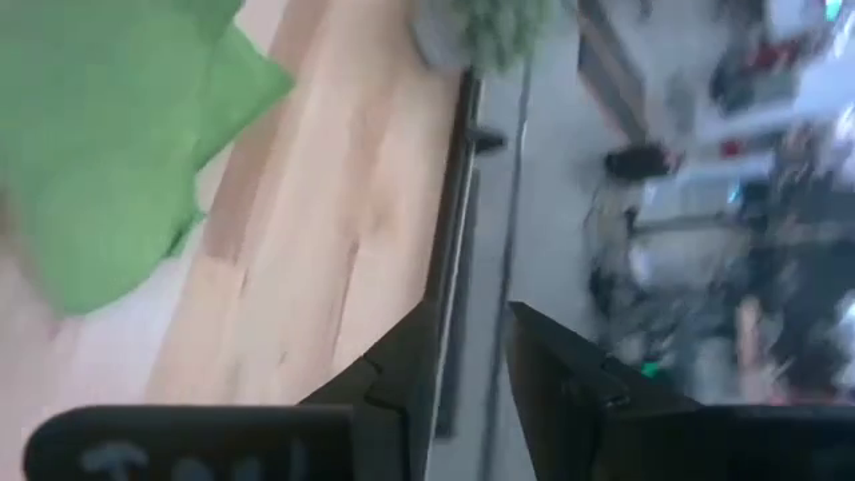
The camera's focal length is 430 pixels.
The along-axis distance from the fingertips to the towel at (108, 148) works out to 0.17 meters.
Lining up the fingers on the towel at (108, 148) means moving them 0.21 meters to the left and 0.02 meters up.
